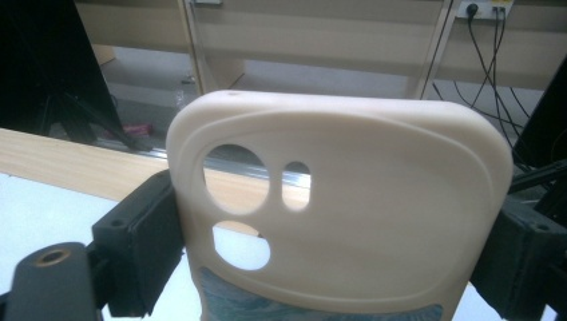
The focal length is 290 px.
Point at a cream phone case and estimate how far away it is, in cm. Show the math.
Location: (375, 201)
Endpoints: (178, 205), (500, 205)
Span in pixels = 500 - 178 = 322 px
Physical span ≈ 8.2 cm
Distance = focal length · physical span / span in pixels = 290 · 8.2 / 322 = 7.4 cm
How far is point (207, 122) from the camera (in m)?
0.069
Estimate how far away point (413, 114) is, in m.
0.061
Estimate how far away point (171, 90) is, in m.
1.950
